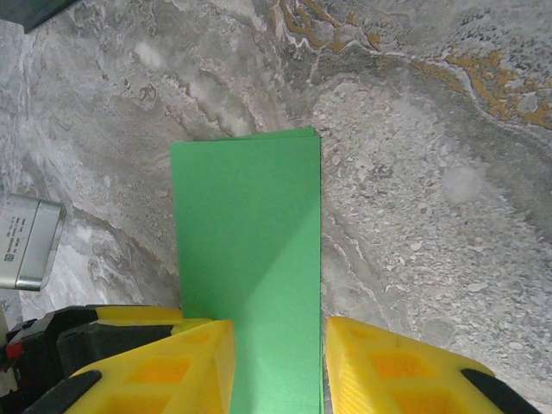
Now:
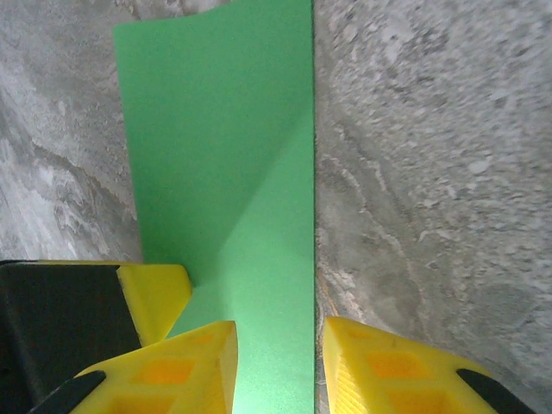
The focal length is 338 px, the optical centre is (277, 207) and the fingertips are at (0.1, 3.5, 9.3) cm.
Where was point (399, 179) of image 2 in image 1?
[371, 252]
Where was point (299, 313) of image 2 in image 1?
[308, 354]
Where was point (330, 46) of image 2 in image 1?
[324, 166]
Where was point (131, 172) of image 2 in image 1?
[176, 241]
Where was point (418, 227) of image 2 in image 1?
[384, 282]
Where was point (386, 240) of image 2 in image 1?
[365, 291]
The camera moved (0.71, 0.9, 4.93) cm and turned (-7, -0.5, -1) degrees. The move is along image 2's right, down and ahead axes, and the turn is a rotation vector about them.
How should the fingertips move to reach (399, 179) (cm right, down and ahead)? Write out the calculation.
Match in image 1: (371, 252)
Lens distortion: small
With the camera's turn undone = (371, 252) rotated by (7, 0.5, 1) degrees = (373, 212)
Shift in y = 212 - 179 = 33 px
Pixels from centre = 212 - 207 = 5 px
Depth = (focal length · move down - pixels from centre · move ahead) / shift = (338 · 0.9 - 5 · 4.93) / 33 = (304.2 - 24.65) / 33 = 279.55 / 33 = 8.5 cm
Right of the camera = (x - centre x) · depth / focal length = (399 - 277) · 8.5 / 338 = 3.1 cm
Down from the camera = (y - centre y) · depth / focal length = (179 - 207) · 8.5 / 338 = -0.7 cm
From the fingertips = (right, down, depth) - fingertips = (3.1, -0.7, 8.5) - (0.1, 3.5, 9.3) = (3.0, -4.2, -0.8) cm
Would closing now pinch that exact spot? no
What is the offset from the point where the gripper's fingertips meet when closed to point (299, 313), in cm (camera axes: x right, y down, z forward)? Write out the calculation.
Match in image 1: (308, 354)
Lens distortion: too large to triangulate
Depth by eye ≈ 11.9 cm
Right of the camera = (x - centre x) · depth / focal length = (299 - 277) · 11.9 / 338 = 0.8 cm
Down from the camera = (y - centre y) · depth / focal length = (313 - 207) · 11.9 / 338 = 3.7 cm
From the fingertips = (right, down, depth) - fingertips = (0.8, 3.7, 11.9) - (0.1, 3.5, 9.3) = (0.7, 0.2, 2.6) cm
Would closing now pinch that exact spot? no
